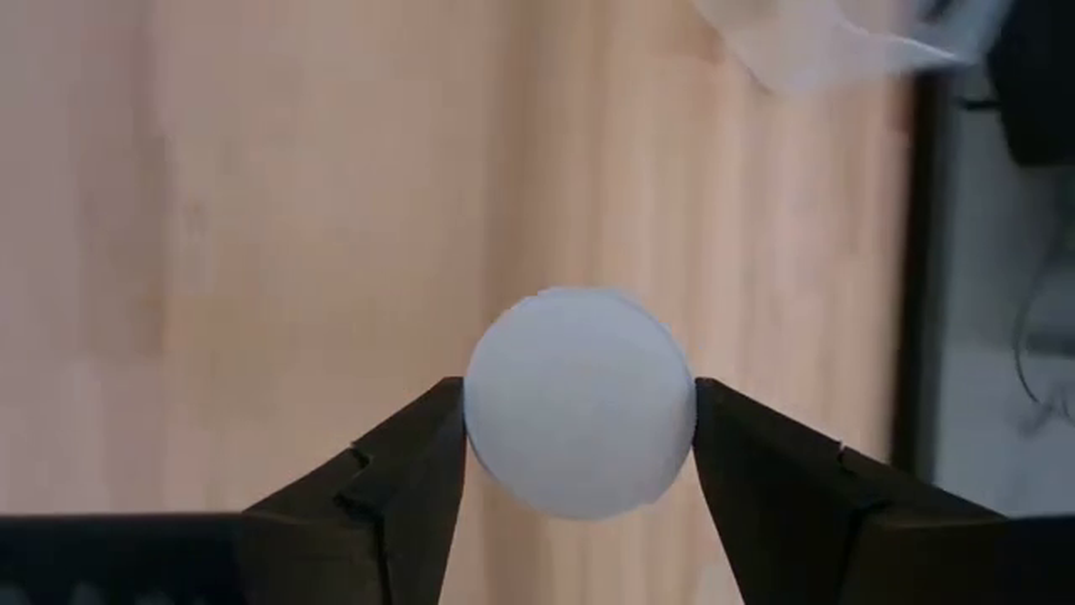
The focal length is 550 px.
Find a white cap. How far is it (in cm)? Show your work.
Location: (578, 400)
Edge pixels: (580, 288), (580, 520)
Apparent size = 520 − 288 = 232 px
True size ≈ 4.4 cm
Depth = focal length × true size ÷ apparent size = 550 × 4.4 ÷ 232 = 10.4 cm
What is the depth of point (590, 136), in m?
0.238
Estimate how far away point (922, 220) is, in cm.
33.2
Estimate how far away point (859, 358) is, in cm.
32.7
